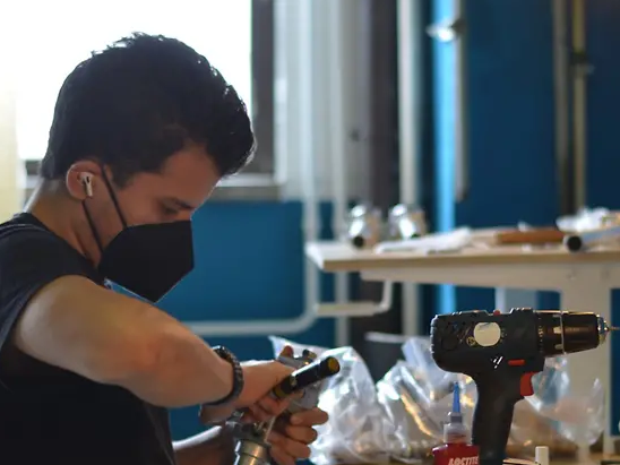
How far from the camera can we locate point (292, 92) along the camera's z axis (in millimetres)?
4050

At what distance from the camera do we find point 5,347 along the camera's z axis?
146 centimetres

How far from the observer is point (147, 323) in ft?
4.75

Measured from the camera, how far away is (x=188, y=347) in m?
1.48

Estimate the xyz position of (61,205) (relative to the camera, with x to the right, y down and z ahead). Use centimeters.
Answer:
(-31, -3, 166)

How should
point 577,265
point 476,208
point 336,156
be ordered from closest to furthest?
point 577,265 → point 476,208 → point 336,156

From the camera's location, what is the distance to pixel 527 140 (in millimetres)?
3381

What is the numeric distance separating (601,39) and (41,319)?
230cm

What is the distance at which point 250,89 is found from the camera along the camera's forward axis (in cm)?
410

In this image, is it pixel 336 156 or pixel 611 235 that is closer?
pixel 611 235

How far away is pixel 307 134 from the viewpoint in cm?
401

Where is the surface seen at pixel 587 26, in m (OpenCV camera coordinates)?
(0.71, -0.53, 3.38)

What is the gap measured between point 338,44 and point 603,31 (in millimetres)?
913

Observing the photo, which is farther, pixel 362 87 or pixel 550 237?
pixel 362 87

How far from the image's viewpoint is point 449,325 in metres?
1.70

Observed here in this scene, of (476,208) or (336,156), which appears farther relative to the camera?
(336,156)

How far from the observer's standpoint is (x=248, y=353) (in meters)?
3.95

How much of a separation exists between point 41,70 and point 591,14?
1637 mm

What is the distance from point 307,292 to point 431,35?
0.85 metres

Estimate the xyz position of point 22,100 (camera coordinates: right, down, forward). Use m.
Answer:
(-0.79, -0.36, 3.67)

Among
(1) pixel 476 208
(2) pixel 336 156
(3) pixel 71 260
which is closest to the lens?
(3) pixel 71 260

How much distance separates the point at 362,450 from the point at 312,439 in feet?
0.85

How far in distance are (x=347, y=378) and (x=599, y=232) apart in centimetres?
53
